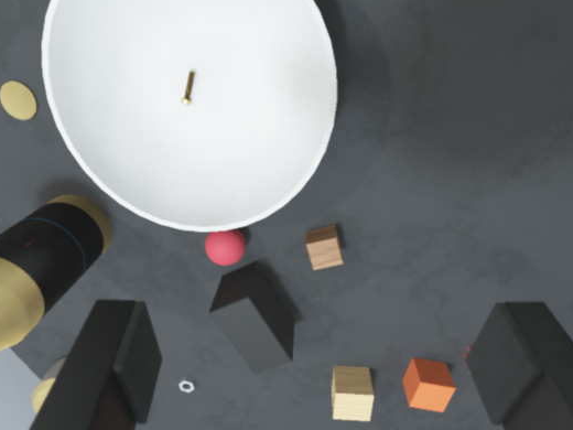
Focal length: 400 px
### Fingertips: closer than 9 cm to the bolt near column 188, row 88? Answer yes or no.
no

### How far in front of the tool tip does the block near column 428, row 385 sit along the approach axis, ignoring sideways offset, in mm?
115 mm

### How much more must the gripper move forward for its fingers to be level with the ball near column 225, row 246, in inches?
6.0 in

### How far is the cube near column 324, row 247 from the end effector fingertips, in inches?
7.4 in

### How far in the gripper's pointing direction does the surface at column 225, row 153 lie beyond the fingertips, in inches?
7.3 in

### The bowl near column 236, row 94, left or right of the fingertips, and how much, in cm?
3.4 cm to the left

